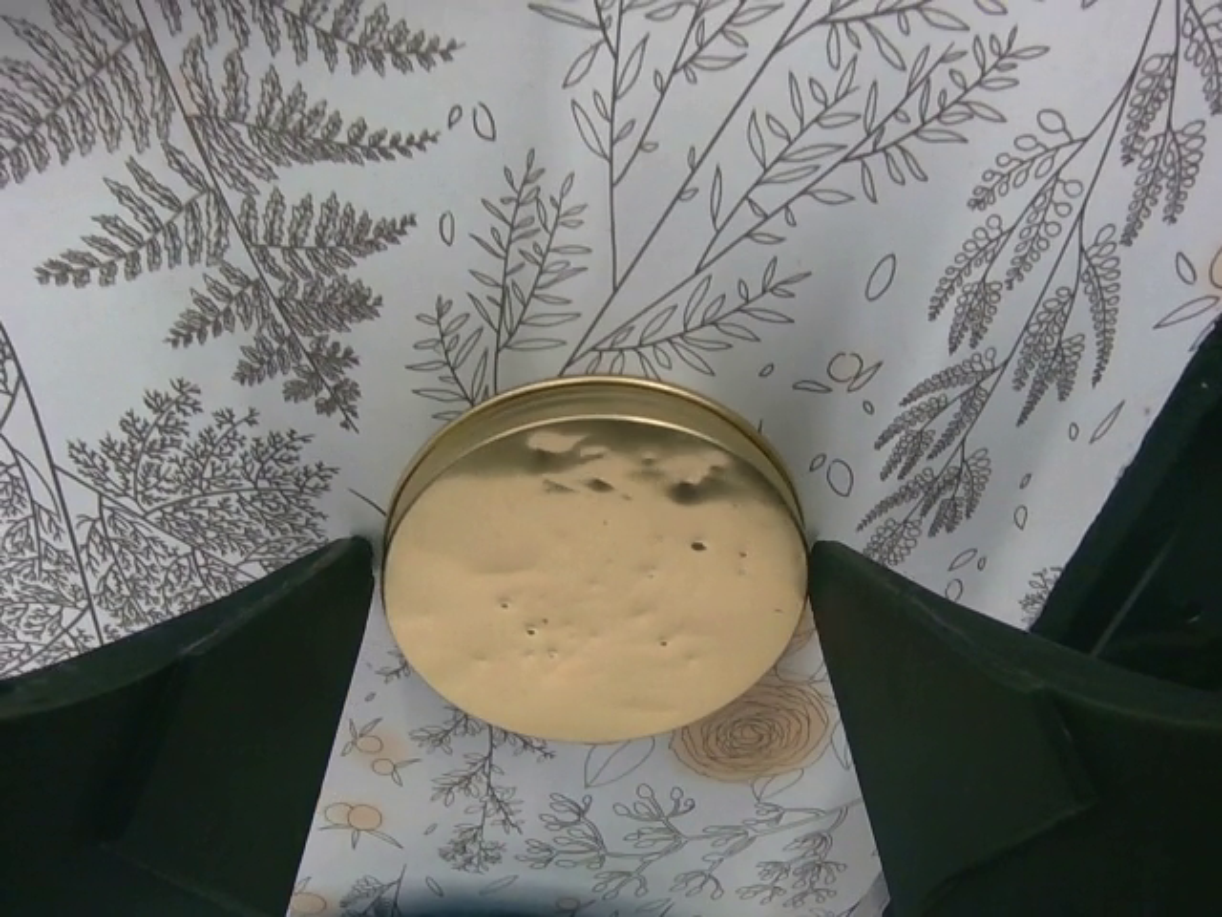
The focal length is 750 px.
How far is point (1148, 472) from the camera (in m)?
0.15
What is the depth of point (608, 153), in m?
0.11
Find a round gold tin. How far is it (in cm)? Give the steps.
Position in the image: (596, 562)
Edge pixels: (386, 559), (804, 559)
Apparent size = 804 − 386 = 418 px
Real size ≈ 7.9 cm
Distance = focal length × real size / apparent size = 750 × 7.9 / 418 = 14.2 cm
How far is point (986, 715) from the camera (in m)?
0.08
